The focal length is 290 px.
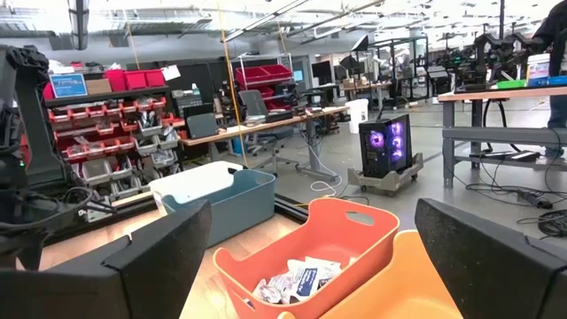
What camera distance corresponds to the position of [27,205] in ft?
1.496

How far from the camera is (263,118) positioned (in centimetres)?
285.7

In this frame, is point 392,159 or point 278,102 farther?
point 278,102

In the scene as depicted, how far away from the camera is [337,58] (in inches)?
199.75

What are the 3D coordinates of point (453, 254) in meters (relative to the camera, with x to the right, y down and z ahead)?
(0.051, 0.028, 0.086)

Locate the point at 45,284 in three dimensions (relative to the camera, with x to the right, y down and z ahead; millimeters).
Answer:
(-36, 18, 42)

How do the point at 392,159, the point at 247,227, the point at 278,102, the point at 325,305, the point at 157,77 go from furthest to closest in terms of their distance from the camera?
the point at 278,102 → the point at 392,159 → the point at 157,77 → the point at 247,227 → the point at 325,305

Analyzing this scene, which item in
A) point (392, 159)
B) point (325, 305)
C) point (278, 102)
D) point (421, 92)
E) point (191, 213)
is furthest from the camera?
point (421, 92)

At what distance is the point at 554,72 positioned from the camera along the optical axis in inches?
65.56

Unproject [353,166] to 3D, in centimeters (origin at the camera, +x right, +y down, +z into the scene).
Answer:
(76.3, 5.9, 315.3)

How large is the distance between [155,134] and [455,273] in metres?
2.078

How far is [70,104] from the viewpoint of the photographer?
168.7cm

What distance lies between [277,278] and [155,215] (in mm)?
450

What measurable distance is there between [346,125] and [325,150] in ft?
3.634

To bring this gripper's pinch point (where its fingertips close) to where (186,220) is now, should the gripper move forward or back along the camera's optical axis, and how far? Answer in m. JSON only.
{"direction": "back", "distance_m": 0.023}

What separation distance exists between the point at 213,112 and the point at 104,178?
0.889 metres

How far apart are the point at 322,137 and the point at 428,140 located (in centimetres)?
153.1

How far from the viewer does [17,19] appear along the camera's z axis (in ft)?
11.513

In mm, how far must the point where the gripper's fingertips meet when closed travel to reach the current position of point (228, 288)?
243

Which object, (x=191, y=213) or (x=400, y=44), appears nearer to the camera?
(x=191, y=213)

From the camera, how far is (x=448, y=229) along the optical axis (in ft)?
0.285

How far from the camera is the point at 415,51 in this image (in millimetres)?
4796

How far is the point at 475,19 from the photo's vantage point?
462.4 cm

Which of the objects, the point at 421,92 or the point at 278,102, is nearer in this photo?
the point at 278,102

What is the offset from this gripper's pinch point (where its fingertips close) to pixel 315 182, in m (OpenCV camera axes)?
(0.310, 0.199, 2.822)

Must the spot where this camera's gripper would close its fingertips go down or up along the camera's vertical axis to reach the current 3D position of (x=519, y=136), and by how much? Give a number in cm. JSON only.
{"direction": "up", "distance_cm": 15.8}

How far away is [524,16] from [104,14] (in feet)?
19.143
